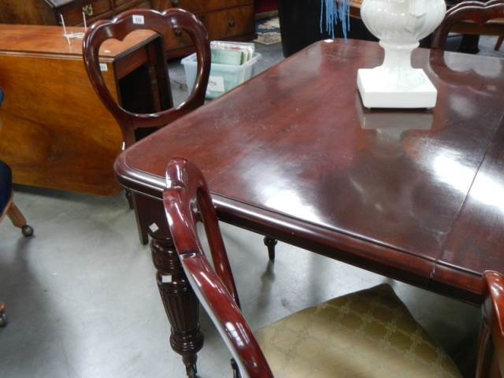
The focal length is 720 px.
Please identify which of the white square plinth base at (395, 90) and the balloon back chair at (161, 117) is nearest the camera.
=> The white square plinth base.
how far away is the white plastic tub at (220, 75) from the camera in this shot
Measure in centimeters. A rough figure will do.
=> 397 cm.
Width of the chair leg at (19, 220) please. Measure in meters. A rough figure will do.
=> 0.06 m.
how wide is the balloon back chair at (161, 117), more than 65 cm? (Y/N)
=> N.
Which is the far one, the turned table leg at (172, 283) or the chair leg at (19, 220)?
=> The chair leg.
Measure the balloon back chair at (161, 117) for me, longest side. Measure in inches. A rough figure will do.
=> 39 in.
